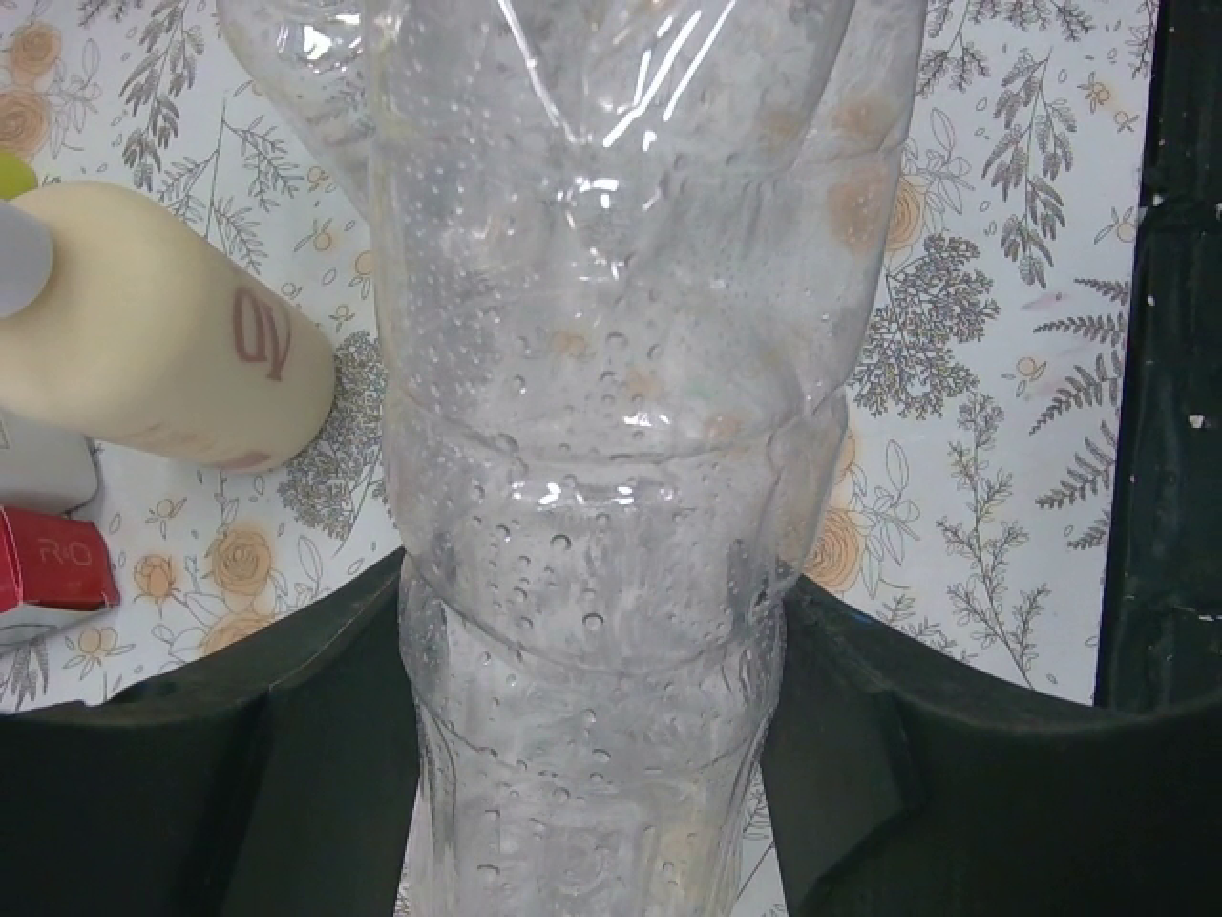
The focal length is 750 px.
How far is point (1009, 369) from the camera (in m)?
0.305
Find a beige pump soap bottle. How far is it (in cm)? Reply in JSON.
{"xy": [142, 342], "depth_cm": 21.2}
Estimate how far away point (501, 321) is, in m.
0.086
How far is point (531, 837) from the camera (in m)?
0.097
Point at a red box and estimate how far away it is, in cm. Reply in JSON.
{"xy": [58, 581], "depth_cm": 29.1}
